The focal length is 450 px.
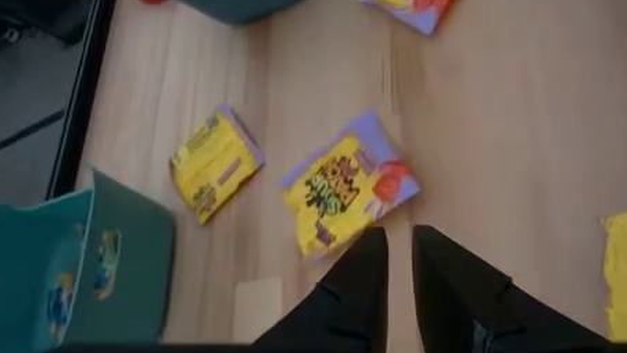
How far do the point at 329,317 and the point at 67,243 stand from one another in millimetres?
465

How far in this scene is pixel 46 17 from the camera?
2.757m

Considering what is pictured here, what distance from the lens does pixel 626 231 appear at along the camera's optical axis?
172 millimetres

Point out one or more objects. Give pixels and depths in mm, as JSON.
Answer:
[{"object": "counter", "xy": [558, 124], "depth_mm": 220}]

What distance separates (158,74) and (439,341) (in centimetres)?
45.5

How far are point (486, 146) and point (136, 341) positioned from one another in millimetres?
271

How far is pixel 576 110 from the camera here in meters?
0.217

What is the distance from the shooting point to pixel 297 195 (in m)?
0.295

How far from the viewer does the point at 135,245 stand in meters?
0.335

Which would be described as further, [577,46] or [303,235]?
[303,235]

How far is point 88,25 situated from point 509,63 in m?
0.533

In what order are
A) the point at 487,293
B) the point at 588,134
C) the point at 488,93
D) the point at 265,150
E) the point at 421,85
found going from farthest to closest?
the point at 265,150 > the point at 421,85 > the point at 488,93 > the point at 588,134 > the point at 487,293

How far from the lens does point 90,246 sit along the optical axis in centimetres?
30.2

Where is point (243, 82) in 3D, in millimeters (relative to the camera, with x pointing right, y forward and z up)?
(-59, 387, 80)

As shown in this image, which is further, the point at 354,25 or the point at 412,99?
the point at 354,25

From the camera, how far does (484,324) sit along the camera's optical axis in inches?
2.37

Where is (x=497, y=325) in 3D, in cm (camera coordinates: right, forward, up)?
(2.5, 5.9, -2.0)

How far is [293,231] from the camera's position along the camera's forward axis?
304 millimetres
